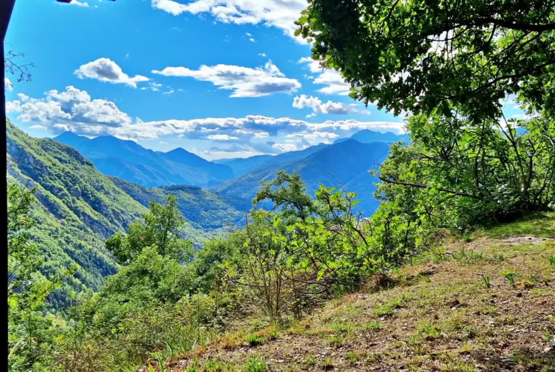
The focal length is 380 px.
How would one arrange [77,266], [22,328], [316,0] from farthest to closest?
[77,266] → [22,328] → [316,0]

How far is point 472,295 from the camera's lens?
5.40 metres

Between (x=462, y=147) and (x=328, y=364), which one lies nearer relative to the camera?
(x=328, y=364)

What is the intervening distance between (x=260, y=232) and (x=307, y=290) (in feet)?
5.63

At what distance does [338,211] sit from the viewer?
8.87 m

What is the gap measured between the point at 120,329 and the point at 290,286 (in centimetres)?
750

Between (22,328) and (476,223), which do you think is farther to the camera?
(22,328)

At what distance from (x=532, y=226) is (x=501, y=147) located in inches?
117

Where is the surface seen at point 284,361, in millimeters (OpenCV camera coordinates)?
(88, 1998, 4272)

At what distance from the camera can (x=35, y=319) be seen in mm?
18962

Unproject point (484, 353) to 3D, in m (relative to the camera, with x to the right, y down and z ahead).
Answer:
(2.03, 1.64, 3.61)

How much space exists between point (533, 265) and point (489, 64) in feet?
12.0

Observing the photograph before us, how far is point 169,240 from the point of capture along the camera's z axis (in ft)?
117

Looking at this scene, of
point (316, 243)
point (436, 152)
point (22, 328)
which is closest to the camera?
point (316, 243)

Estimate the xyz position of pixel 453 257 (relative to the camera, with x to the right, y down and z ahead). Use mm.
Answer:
(3779, 1524, 7916)

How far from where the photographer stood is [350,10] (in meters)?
3.72

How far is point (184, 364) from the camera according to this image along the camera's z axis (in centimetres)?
447

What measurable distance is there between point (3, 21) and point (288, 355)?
4.13 metres

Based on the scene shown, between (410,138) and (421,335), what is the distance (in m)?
9.49

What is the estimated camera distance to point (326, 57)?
14.5 feet

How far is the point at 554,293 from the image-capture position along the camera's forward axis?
15.9 feet

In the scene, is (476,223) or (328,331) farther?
(476,223)

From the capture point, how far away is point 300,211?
87.2 feet
